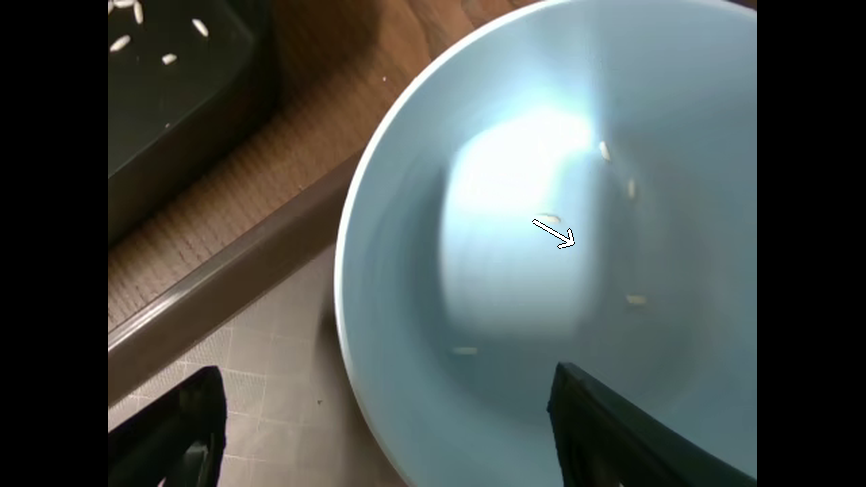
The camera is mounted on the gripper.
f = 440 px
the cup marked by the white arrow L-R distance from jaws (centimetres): 5 right
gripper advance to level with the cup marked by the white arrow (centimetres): 4
